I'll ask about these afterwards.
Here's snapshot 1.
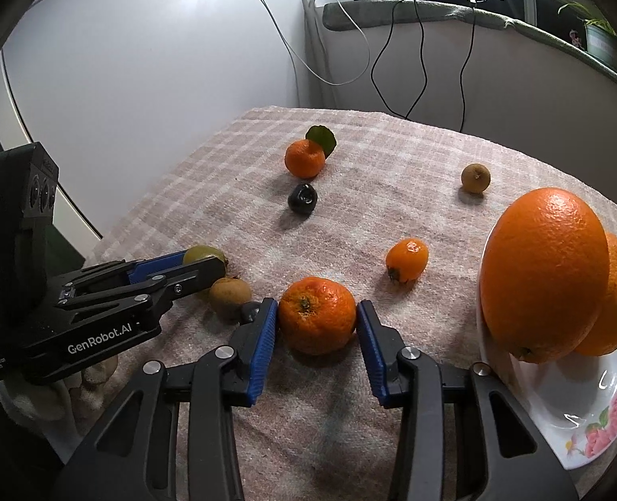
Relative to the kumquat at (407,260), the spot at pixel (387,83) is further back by 32 cm.
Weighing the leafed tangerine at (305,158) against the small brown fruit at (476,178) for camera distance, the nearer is the small brown fruit.
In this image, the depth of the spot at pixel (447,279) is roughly 14 cm.
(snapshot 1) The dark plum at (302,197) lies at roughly 19 cm from the camera.
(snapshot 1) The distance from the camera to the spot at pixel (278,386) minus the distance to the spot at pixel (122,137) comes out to -13 cm.
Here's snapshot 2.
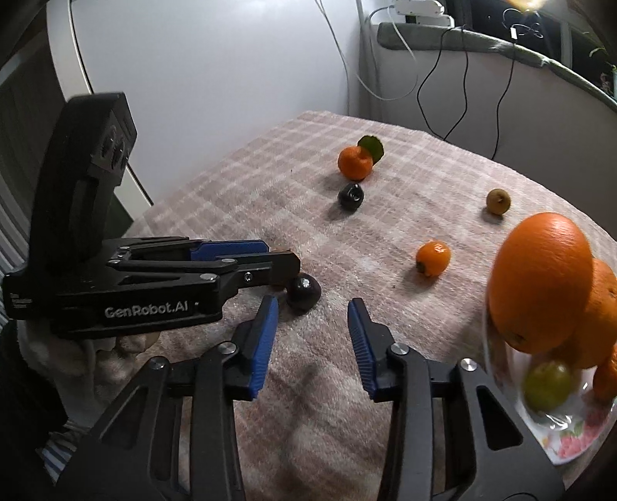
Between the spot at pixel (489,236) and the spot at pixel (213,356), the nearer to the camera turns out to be the spot at pixel (213,356).
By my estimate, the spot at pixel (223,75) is 30 cm from the camera.
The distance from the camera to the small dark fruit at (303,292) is 15 cm.
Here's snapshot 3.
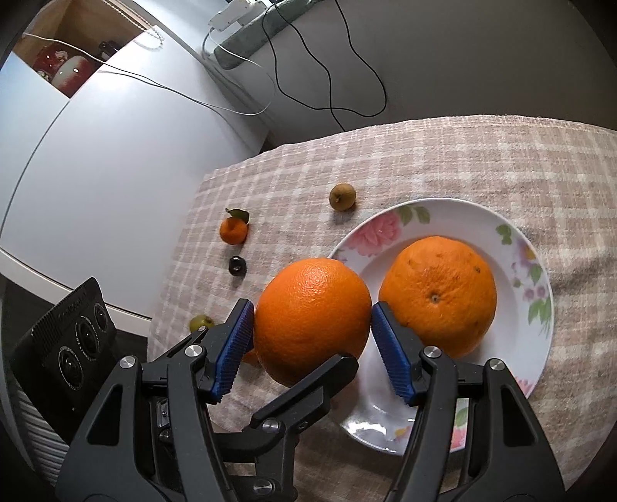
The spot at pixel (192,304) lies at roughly 32 cm from the camera.
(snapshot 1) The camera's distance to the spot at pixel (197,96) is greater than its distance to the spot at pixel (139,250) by 11 cm.
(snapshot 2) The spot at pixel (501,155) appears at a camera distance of 42 cm.
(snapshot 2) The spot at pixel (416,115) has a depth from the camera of 50 cm.
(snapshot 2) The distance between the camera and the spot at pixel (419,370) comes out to 6 cm.
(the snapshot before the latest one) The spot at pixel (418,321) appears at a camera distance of 14 cm.
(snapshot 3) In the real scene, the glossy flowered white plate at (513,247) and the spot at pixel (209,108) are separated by 66 cm, point to point.
